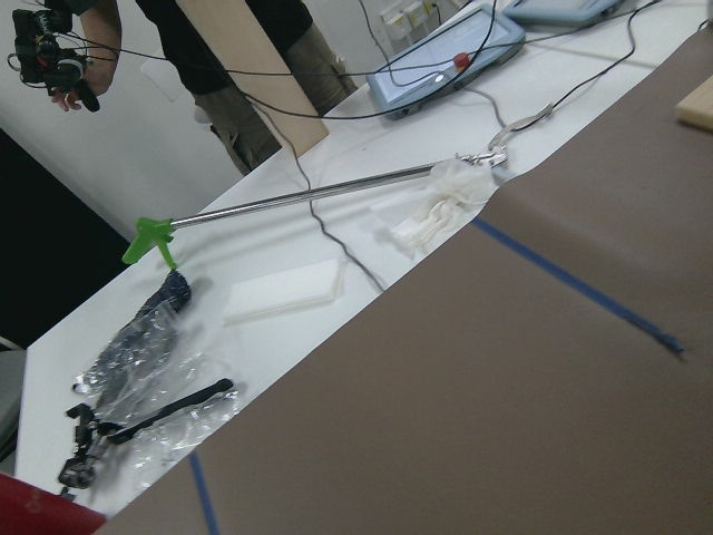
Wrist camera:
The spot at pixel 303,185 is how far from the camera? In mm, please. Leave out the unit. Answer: 956
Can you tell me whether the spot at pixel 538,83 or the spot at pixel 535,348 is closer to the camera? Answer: spot at pixel 535,348
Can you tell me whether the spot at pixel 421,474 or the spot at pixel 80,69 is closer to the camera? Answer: spot at pixel 421,474
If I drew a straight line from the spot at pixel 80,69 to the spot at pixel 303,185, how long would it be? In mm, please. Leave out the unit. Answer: 431
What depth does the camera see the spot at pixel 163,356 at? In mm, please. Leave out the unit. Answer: 831
